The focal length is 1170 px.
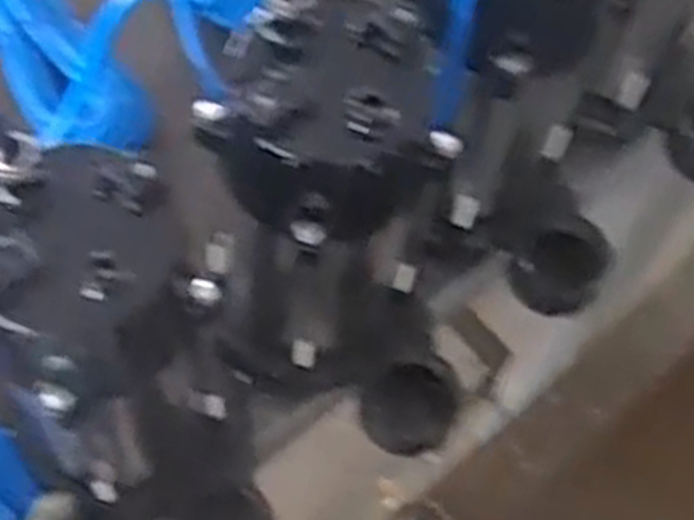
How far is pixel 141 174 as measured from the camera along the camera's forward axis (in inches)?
17.83

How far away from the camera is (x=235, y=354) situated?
2.084ft

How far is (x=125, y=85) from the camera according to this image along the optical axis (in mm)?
720

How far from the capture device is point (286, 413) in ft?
2.114

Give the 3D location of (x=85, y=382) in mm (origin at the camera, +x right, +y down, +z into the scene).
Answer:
(-105, 49, 456)

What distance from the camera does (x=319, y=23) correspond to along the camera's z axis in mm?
489

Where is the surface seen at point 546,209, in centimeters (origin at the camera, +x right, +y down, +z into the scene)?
(11.8, -2.8, 71.5)

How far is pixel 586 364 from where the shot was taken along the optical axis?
0.679 m

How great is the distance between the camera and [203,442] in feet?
2.071

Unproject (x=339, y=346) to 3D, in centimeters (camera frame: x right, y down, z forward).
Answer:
(-0.5, 5.0, 65.3)

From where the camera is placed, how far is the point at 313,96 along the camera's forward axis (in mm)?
487

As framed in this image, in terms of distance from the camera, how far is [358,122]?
0.479m
